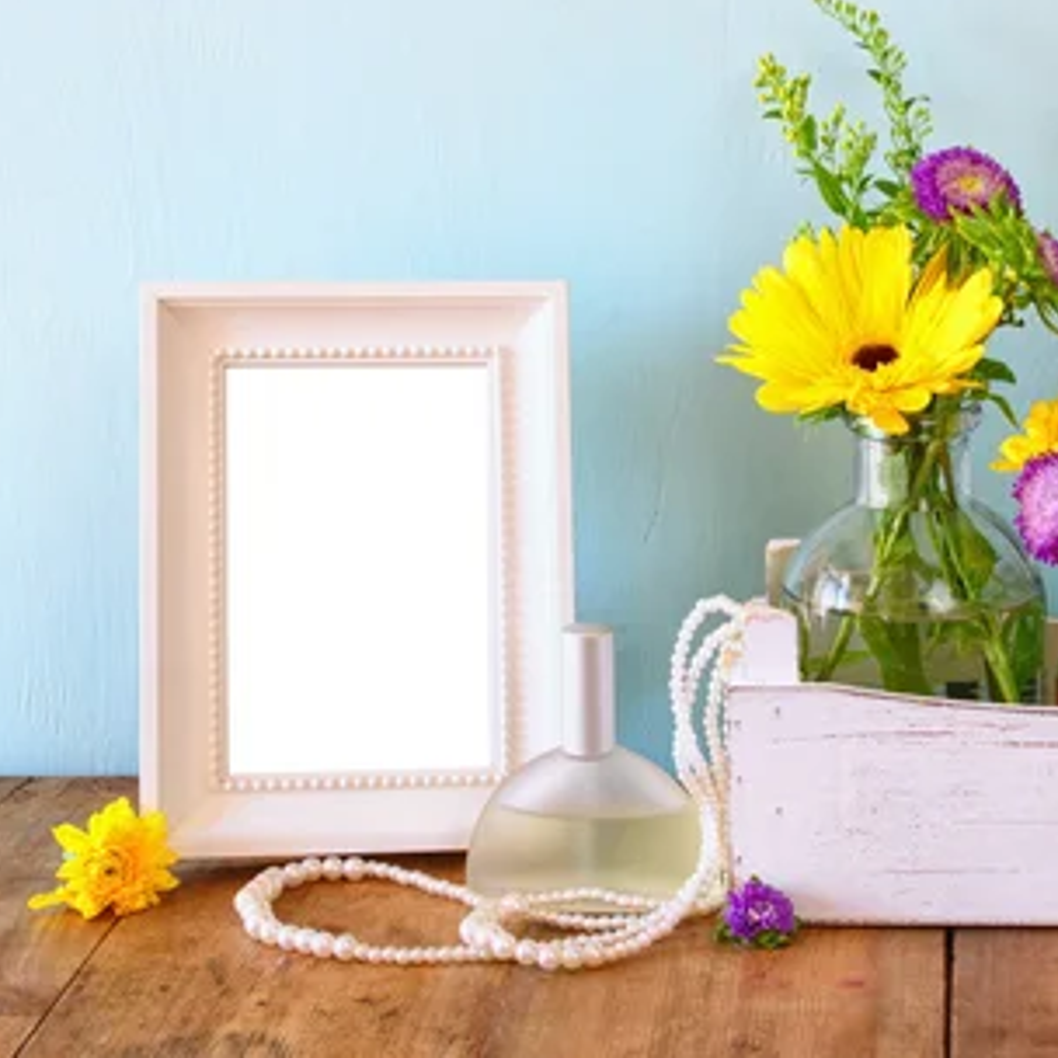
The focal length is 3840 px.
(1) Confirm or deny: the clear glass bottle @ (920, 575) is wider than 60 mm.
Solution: Yes
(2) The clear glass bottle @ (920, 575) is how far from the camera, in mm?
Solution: 1398 mm
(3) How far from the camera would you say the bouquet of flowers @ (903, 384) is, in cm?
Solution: 136.4 cm
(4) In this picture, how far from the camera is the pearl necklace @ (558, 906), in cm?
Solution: 139.2 cm
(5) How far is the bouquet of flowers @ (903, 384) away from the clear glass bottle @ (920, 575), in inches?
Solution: 3.1 in
